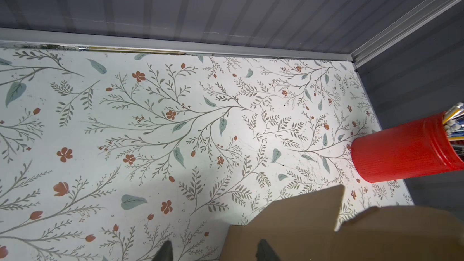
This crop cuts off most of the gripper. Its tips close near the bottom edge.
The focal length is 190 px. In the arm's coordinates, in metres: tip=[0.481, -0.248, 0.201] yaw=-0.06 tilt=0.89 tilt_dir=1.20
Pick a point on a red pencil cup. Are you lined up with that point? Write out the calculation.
Red pencil cup: pixel (408, 151)
Spot straight below the gripper: (163, 233)
Error right in the picture ≈ 0.420 m
Error up in the picture ≈ 0.125 m
Picture right, in the arm's axes = (cos(yaw), sin(yaw)) = (cos(-0.06), sin(-0.06)) = (0.998, -0.060)
Picture up, in the arm's axes = (-sin(yaw), cos(yaw)) = (0.060, 0.998)
Move = error right × picture right + error up × picture up = 0.420 × (0.998, -0.060) + 0.125 × (0.060, 0.998) = (0.427, 0.100) m
Goal = tip + move = (0.481, -0.248) + (0.427, 0.100) = (0.908, -0.148) m
Distance to move = √(0.427² + 0.100²) = 0.439 m
Lined up (within 0.02 m)? 0.439 ≥ 0.02, so no
